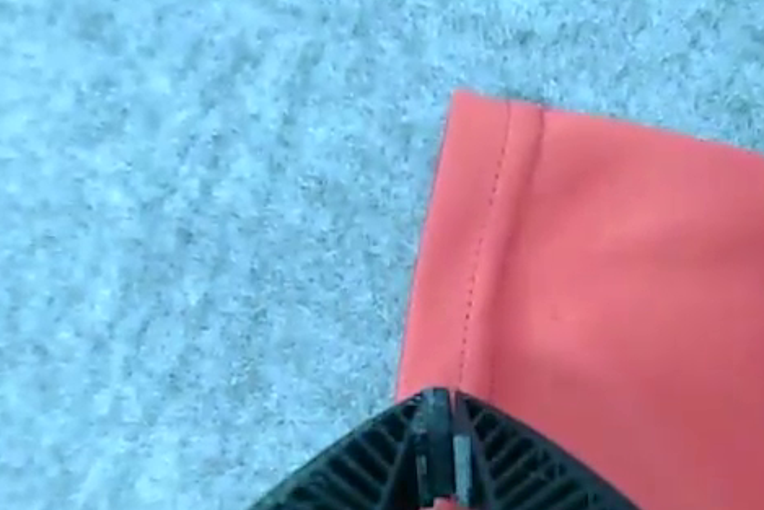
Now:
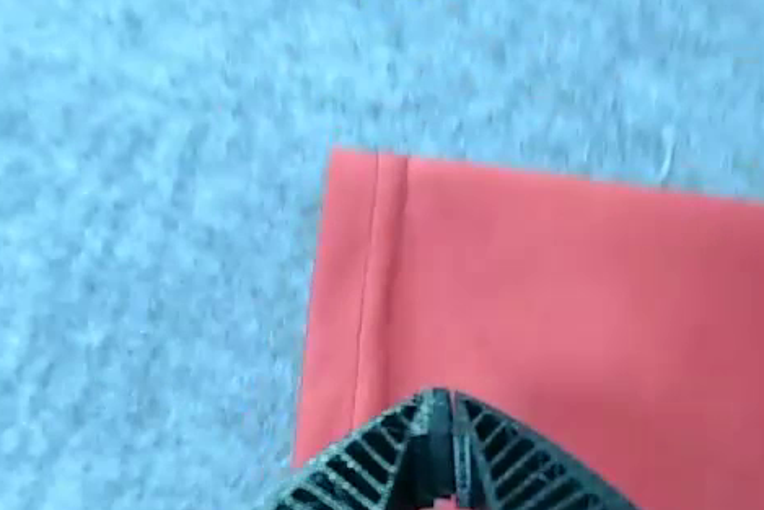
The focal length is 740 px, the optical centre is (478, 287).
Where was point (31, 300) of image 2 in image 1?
[123, 245]
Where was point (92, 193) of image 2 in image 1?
[188, 120]
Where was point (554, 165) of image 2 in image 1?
[733, 128]
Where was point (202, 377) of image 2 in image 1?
[308, 351]
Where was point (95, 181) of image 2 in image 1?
[192, 106]
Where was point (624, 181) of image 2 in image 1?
out of view
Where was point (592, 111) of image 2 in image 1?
out of view
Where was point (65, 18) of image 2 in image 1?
out of view
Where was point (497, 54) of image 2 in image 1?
out of view
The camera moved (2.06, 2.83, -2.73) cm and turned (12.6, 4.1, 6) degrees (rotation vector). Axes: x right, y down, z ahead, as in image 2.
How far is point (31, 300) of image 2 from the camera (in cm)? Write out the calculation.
In image 1: (123, 245)
Lens distortion: small
Corrected for the turn = (123, 245) rotated by (-12.6, -4.1, -6) degrees = (54, 453)
Shift in y = 453 - 300 = 153 px
Pixels from centre = 453 - 287 = 166 px
Depth = (focal length × move down - pixels from centre × move ahead) / shift = (740 × 2.83 - 166 × (-2.73)) / 153 = (2094.2 - (-453.18)) / 153 = 2547.38 / 153 = 16.6 cm
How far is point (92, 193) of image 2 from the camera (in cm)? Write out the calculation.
In image 1: (188, 120)
Lens distortion: small
Corrected for the turn = (188, 120) rotated by (-12.6, -4.1, -6) degrees = (124, 317)
Shift in y = 317 - 193 = 124 px
Pixels from centre = 317 - 287 = 30 px
Depth = (focal length × move down - pixels from centre × move ahead) / shift = (740 × 2.83 - 30 × (-2.73)) / 124 = (2094.2 - (-81.9)) / 124 = 2176.1 / 124 = 17.5 cm
